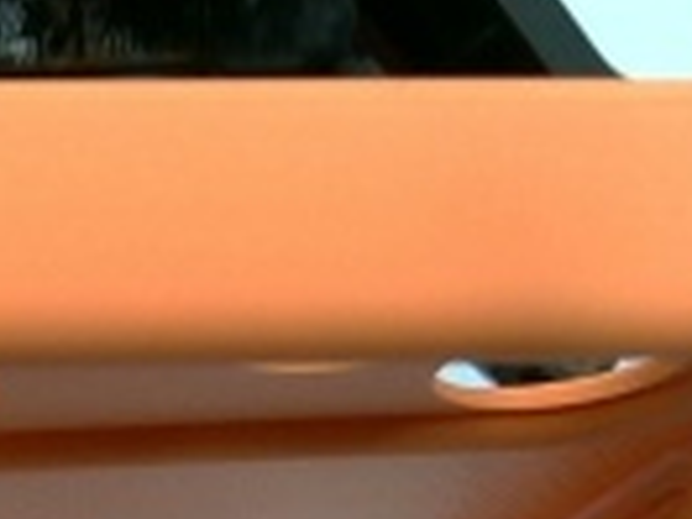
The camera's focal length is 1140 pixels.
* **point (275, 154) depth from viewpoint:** 4.6 cm.
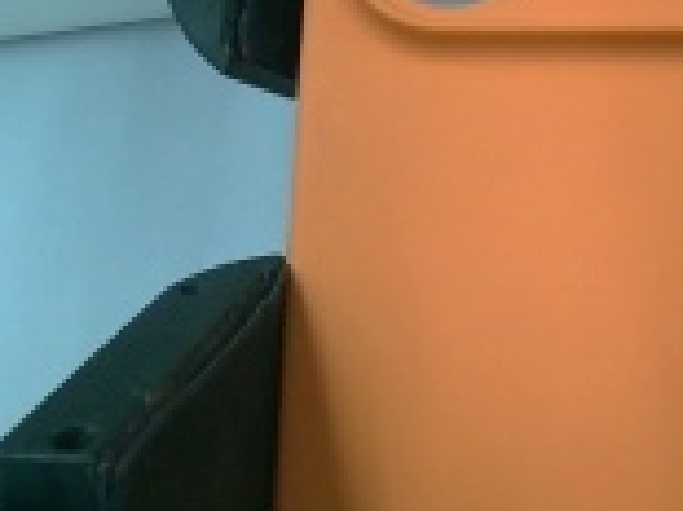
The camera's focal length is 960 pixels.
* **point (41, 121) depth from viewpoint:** 26.2 cm.
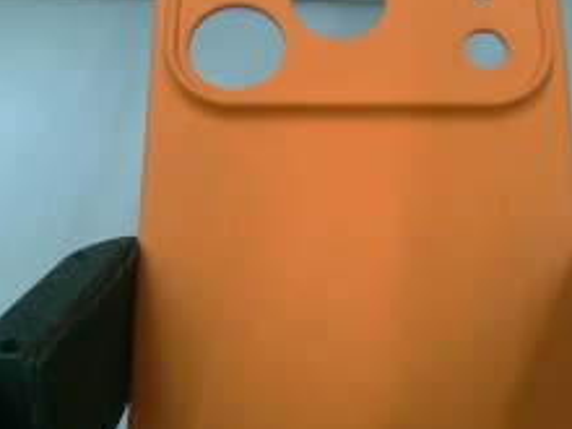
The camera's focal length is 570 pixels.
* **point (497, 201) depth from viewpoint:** 8.8 cm.
